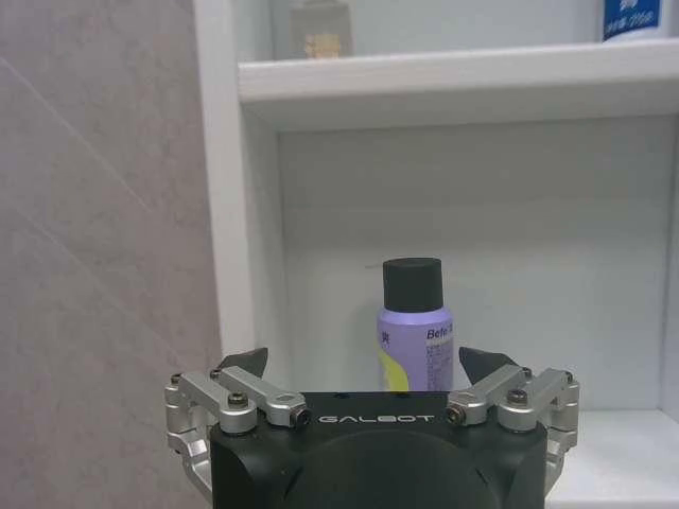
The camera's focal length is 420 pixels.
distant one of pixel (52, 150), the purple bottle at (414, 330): pixel (52, 150)
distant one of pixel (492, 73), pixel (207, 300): pixel (207, 300)
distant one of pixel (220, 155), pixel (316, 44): pixel (316, 44)
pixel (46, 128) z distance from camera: 29.4 centimetres
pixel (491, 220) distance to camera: 28.0 centimetres
